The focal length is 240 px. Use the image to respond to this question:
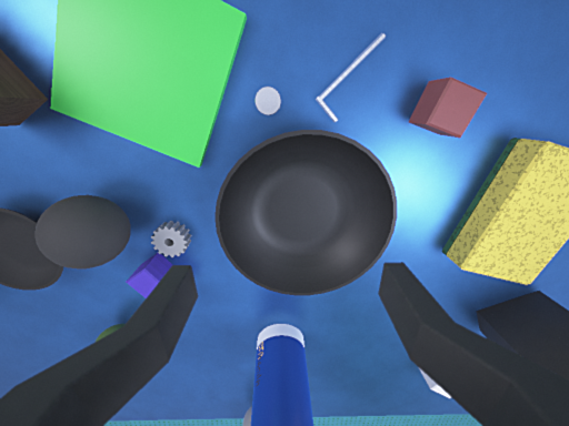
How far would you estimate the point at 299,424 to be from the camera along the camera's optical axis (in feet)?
0.613

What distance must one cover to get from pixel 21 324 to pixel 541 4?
53.5 cm

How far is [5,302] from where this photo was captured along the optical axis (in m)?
0.247

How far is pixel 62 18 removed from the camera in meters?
0.151

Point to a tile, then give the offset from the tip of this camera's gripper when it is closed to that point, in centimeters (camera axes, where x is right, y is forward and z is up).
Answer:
(146, 69), offset (-9.5, 6.6, 12.5)

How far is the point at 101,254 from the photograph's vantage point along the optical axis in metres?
0.175

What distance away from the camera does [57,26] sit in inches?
6.01

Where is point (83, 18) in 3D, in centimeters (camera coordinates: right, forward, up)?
(-12.6, 15.2, 12.3)

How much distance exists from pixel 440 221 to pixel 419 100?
11.2cm

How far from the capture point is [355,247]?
0.703 feet

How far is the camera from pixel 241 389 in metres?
0.315

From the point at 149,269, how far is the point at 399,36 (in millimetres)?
263

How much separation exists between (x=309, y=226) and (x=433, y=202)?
0.115 metres

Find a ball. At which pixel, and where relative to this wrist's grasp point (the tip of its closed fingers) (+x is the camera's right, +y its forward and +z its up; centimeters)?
[82, 232], offset (-13.8, 6.6, 1.4)

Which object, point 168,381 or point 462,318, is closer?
point 462,318

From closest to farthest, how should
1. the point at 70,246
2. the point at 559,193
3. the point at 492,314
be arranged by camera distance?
the point at 70,246
the point at 559,193
the point at 492,314

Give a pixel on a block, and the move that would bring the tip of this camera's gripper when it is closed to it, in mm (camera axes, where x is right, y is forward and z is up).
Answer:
(447, 107), offset (107, 63, 98)

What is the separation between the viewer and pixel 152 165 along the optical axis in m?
0.197

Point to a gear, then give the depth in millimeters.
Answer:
[173,233], 208 millimeters

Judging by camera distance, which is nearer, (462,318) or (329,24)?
(329,24)

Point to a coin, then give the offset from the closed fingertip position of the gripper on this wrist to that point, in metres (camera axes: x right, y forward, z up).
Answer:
[268,100], offset (-0.013, 0.081, 0.111)

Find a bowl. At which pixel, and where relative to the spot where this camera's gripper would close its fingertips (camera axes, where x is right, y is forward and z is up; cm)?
(306,212), offset (1.8, 11.5, 2.8)

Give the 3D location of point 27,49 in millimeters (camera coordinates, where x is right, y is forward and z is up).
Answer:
(-175, 163, 111)
